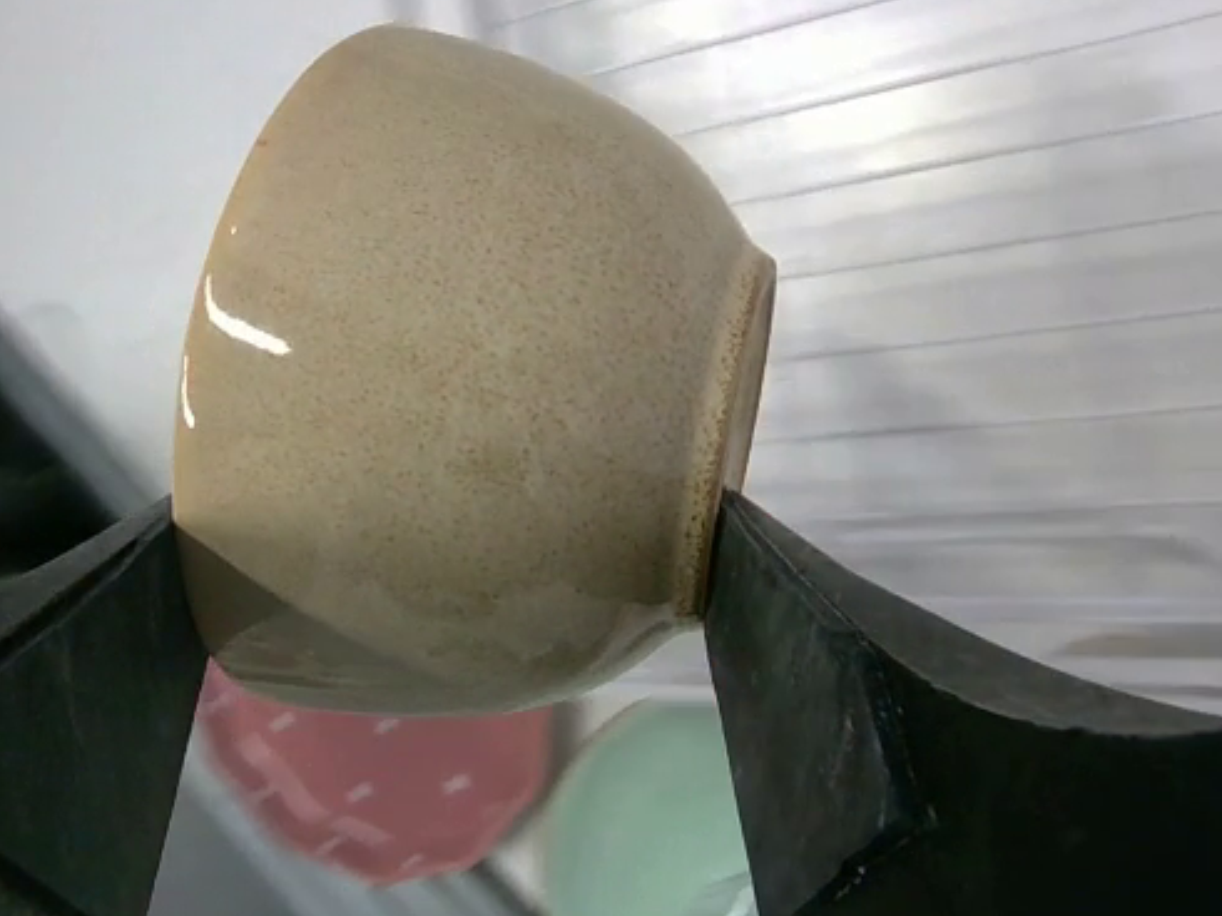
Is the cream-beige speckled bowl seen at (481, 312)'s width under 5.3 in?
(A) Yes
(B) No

(A) Yes

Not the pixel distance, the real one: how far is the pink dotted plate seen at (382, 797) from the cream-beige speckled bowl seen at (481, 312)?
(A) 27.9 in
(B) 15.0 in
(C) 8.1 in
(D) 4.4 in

(B) 15.0 in

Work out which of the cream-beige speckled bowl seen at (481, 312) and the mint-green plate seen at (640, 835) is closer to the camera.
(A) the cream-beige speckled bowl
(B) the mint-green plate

(A) the cream-beige speckled bowl

